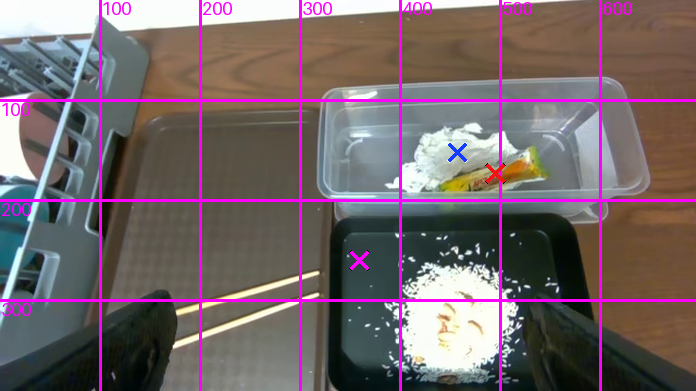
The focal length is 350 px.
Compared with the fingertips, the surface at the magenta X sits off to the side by 0.016 meters to the right.
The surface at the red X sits 0.381 meters from the gripper's fingertips.
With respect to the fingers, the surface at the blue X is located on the right.
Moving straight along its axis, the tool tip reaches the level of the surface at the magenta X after 0.285 meters.
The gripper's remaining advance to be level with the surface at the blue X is 0.349 meters.
